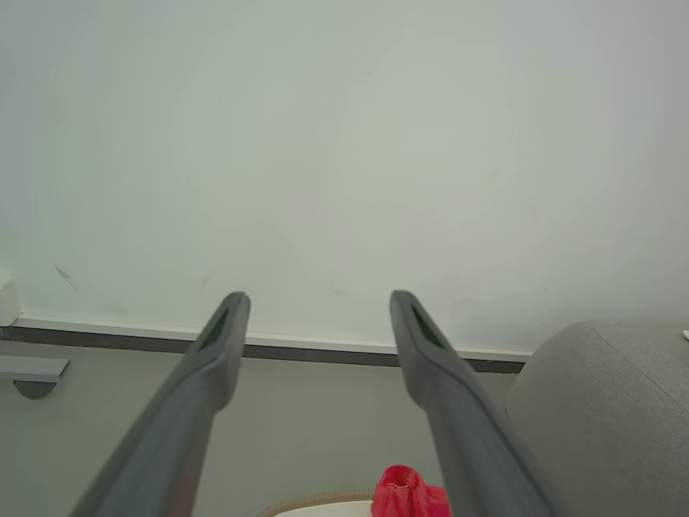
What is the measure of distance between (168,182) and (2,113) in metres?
0.28

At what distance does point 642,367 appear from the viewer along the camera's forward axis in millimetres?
489

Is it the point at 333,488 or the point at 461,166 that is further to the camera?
the point at 461,166

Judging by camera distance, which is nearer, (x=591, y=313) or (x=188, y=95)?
(x=188, y=95)

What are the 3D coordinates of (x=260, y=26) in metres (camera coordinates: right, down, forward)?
(-0.126, -0.349, 0.521)

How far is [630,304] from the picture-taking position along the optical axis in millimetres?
895

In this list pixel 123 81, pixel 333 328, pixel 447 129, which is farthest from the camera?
pixel 333 328

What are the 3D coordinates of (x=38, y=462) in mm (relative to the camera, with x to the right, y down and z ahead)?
(-488, 326, 483)

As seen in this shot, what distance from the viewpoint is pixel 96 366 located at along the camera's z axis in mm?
670

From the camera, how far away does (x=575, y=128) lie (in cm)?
67.2

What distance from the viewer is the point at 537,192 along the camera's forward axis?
71.9 cm

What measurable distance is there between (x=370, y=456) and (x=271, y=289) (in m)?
0.37

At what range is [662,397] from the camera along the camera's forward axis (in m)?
0.45

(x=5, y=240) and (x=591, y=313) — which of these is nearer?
(x=5, y=240)

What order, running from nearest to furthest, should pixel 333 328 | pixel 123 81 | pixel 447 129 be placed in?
pixel 123 81, pixel 447 129, pixel 333 328

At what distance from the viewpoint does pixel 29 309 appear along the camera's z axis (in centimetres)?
65.2

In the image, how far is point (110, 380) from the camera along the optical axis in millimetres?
648

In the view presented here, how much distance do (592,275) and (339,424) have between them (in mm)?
663

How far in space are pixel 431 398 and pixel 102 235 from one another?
2.353 feet

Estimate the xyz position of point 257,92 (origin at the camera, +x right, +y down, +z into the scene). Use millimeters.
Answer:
(-140, -268, 560)

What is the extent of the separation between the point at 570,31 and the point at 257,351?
0.83m

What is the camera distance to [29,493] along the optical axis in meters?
0.44

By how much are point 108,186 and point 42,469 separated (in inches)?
18.79
